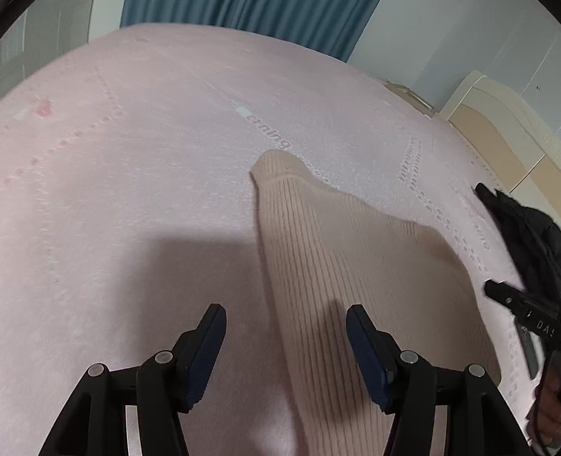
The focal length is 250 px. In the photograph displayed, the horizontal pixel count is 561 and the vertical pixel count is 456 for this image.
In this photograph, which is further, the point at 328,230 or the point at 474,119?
the point at 474,119

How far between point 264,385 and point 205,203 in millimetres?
160

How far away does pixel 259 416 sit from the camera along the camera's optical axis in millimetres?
124

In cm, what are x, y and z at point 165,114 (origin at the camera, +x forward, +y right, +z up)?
(30.3, -16.5, 16.6)

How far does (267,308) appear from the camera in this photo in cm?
17.8

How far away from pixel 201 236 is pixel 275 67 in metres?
0.64

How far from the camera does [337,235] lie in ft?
0.67

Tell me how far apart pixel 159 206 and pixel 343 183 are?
0.745 ft

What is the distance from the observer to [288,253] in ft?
0.60

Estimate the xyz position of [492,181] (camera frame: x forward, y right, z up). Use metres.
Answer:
(0.967, 1.159, 0.287)

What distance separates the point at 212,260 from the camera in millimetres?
186

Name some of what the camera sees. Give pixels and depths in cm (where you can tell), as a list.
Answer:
- beige ribbed knit garment (330, 264): 17.3 cm
- pink bed sheet (129, 167): 22.0 cm
- cream headboard (509, 127)

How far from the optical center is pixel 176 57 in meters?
0.49

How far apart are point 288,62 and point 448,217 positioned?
0.69 meters

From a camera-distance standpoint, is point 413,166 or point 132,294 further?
point 413,166

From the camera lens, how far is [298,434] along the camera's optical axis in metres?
0.12

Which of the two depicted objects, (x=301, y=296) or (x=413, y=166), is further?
(x=413, y=166)

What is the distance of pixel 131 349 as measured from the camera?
12.8 cm
